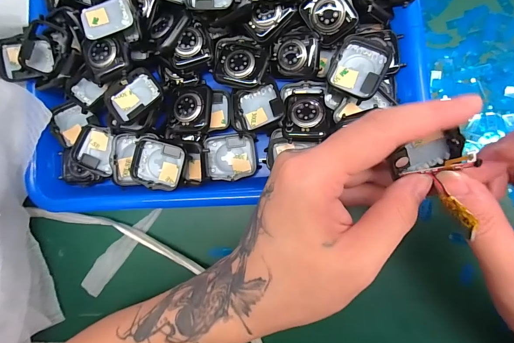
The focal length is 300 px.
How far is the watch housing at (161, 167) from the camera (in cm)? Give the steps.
Opposite edges: (133, 158), (182, 171)
Physical size ≈ 4.2 cm
Size in pixels = √((182 − 133)² + (171 − 158)²) = 51 px
Distance = focal length × physical size / size in pixels = 300 × 4.2 / 51 = 24.7 cm
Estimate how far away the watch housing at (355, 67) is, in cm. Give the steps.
Opposite edges: (374, 37), (348, 95)
Physical size ≈ 4.7 cm
Size in pixels = √((374 − 348)² + (95 − 37)²) = 64 px
Distance = focal length × physical size / size in pixels = 300 × 4.7 / 64 = 22.0 cm
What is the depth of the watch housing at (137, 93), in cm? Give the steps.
Opposite edges: (110, 112), (155, 79)
Physical size ≈ 4.5 cm
Size in pixels = √((155 − 110)² + (112 − 79)²) = 56 px
Distance = focal length × physical size / size in pixels = 300 × 4.5 / 56 = 24.1 cm
